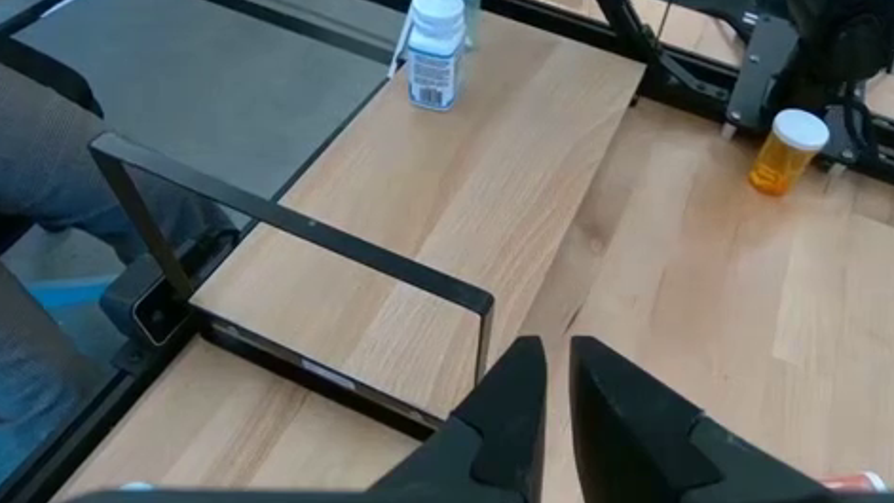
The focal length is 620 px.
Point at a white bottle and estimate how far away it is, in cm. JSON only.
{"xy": [437, 8], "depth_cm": 46.1}
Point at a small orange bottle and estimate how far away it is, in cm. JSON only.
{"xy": [796, 139], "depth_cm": 51.3}
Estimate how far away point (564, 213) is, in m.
0.465
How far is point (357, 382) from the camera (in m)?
0.369
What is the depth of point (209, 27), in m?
2.081
